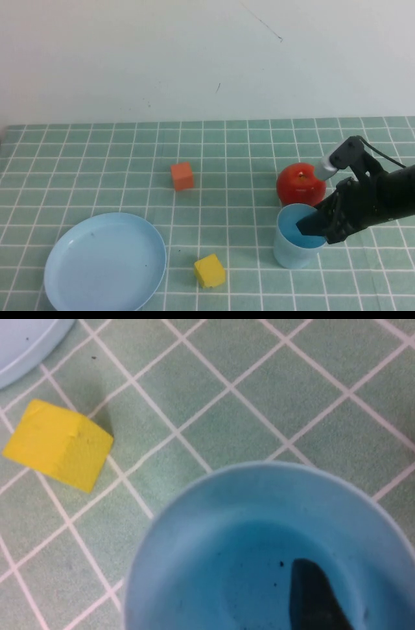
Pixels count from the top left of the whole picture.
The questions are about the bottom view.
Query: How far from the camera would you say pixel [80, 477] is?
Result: 21.6 centimetres from the camera.
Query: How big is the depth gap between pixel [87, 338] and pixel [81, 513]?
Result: I'd say 3.8 centimetres.
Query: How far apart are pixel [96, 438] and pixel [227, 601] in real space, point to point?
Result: 11.2 centimetres
